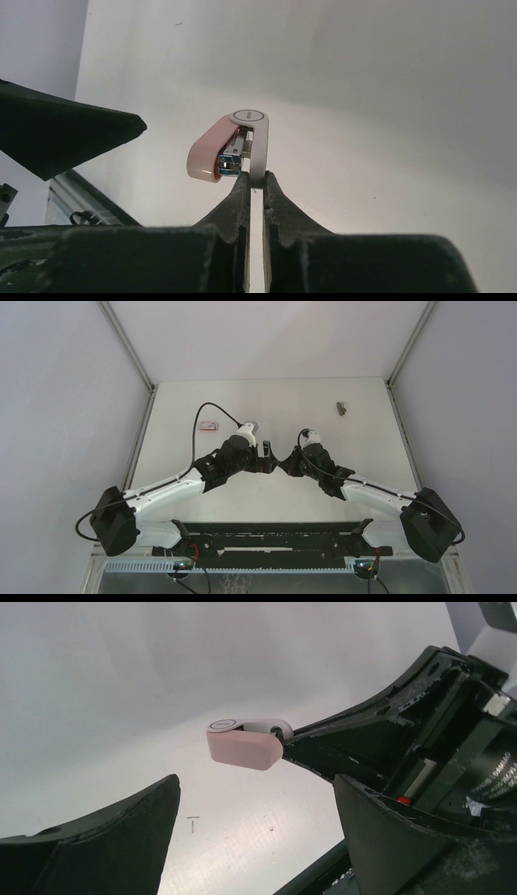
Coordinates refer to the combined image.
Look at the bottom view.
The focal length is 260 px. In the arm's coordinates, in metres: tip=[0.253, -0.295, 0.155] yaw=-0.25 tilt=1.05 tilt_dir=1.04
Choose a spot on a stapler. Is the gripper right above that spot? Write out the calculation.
Stapler: at (244, 744)
Spot straight below the gripper: (198, 779)
Gap right in the image ≈ 0.005 m
Gap up in the image ≈ 0.025 m
Image right, in the arm's axes = (cos(yaw), sin(yaw)) = (cos(-0.25), sin(-0.25)) = (0.969, -0.247)
Image up, in the arm's axes = (-sin(yaw), cos(yaw)) = (0.247, 0.969)
Move = gap right × image right + gap up × image up = 0.005 × (0.969, -0.247) + 0.025 × (0.247, 0.969) = (0.011, 0.023) m
Goal = tip + move = (0.253, -0.295) + (0.011, 0.023) = (0.264, -0.272) m
Length of the move = √(0.011² + 0.023²) = 0.025 m
Lined up (within 0.02 m)? 0.025 ≥ 0.02, so no
